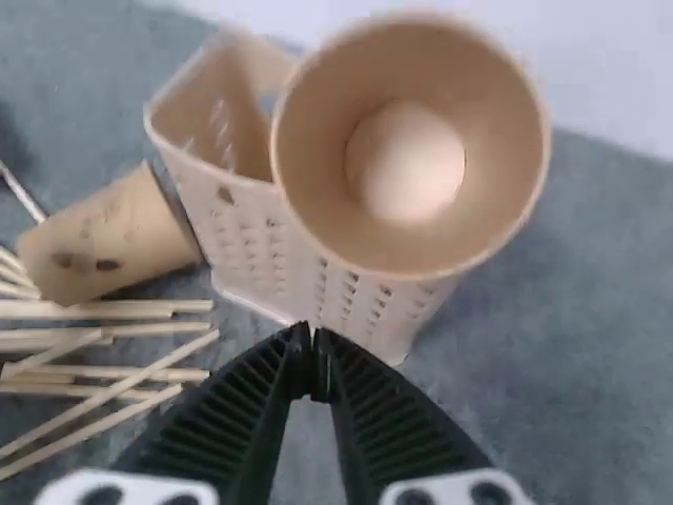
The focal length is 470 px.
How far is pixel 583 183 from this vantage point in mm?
402

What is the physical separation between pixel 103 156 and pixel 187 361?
18.5 cm

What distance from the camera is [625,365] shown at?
327 millimetres

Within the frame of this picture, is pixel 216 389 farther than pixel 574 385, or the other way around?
pixel 574 385

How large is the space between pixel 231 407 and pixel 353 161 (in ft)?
0.399

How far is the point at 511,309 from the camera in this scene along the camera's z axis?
1.107ft

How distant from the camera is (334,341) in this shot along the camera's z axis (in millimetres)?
123

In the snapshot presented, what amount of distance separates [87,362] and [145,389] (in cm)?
4.3

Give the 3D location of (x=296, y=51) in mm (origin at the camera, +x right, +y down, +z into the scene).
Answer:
(-50, -197, 465)

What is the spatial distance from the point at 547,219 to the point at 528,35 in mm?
152

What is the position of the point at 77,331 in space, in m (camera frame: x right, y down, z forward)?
(-0.173, 0.051, 0.306)

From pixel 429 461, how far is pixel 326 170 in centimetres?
11.9

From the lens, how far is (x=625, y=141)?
17.11 inches

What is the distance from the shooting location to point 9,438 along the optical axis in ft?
0.898

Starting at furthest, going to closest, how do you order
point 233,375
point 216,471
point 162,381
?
point 162,381 → point 233,375 → point 216,471

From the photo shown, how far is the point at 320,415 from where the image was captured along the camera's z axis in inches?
11.58

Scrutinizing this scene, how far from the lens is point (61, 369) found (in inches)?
11.55

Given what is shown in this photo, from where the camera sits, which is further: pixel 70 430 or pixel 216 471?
pixel 70 430

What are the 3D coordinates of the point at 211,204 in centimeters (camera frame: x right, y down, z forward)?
(-6.2, -2.2, 21.6)

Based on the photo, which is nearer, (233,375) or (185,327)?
(233,375)

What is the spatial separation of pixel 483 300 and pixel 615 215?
147 millimetres

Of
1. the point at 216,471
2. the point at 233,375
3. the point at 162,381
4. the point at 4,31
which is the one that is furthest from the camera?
the point at 4,31

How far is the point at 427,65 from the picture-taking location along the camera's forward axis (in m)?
0.155
